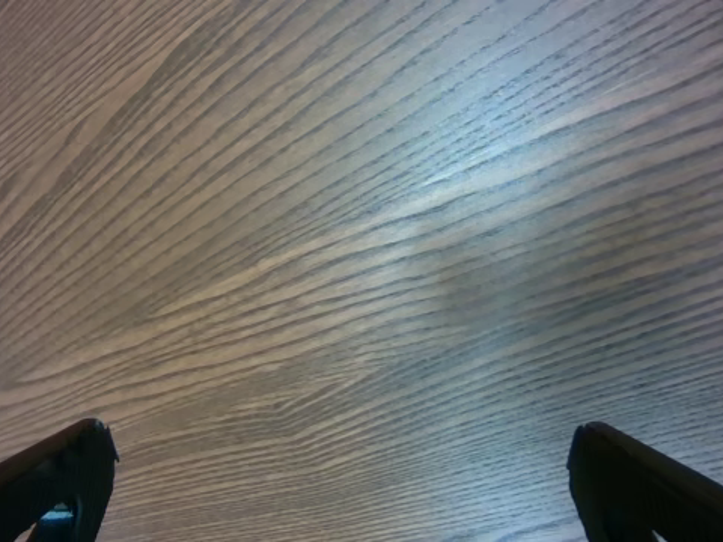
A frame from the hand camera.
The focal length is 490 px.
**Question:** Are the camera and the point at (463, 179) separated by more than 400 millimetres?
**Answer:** No

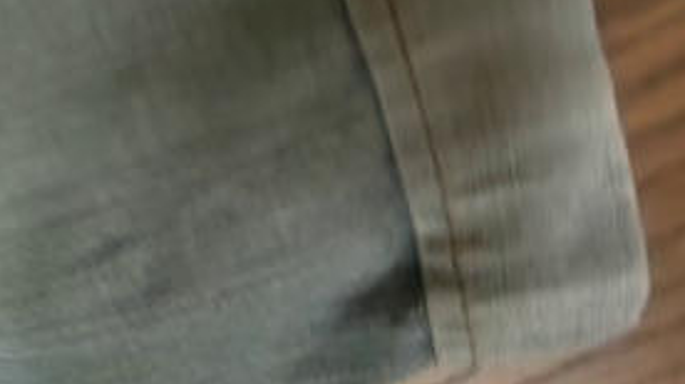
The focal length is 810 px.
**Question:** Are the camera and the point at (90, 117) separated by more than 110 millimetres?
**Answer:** Yes

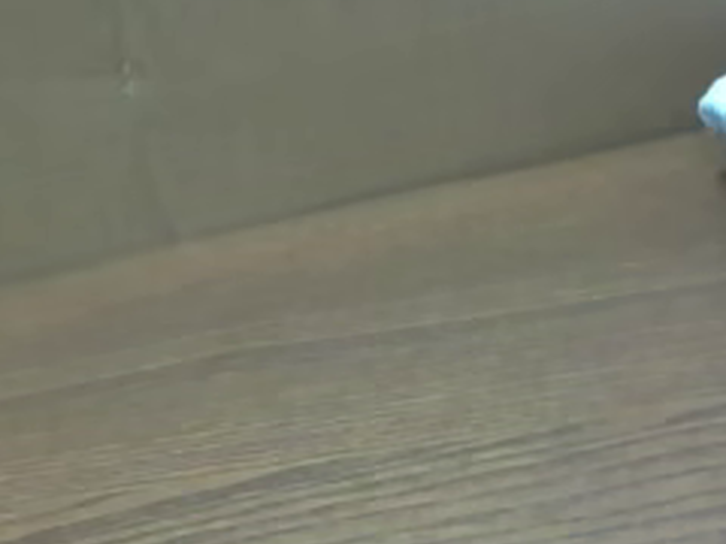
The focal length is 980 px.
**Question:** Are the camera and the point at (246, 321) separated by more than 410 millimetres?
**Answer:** Yes

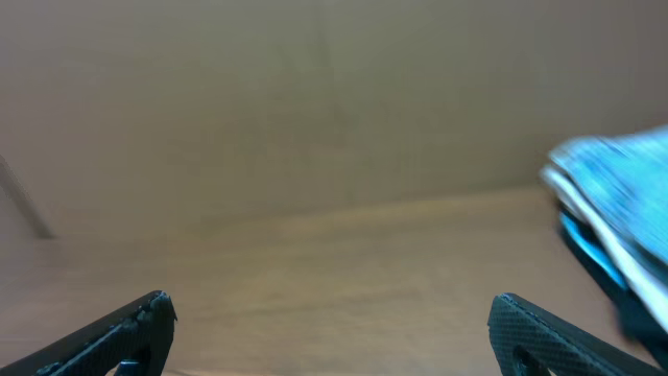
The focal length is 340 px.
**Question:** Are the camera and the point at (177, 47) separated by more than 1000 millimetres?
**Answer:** No

